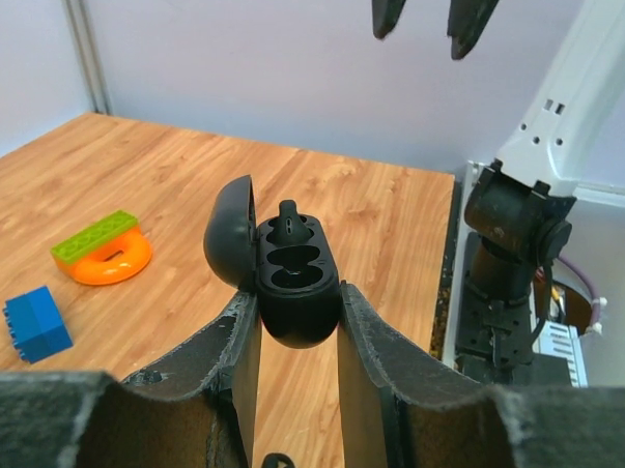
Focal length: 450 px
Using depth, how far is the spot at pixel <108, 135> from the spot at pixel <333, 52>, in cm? 42 centimeters
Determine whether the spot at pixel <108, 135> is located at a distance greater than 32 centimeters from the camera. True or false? true
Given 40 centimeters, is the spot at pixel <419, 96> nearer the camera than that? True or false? false
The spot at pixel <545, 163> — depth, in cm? 38 centimeters
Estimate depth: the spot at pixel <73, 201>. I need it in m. 0.62 meters
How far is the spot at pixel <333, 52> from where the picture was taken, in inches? 28 inches
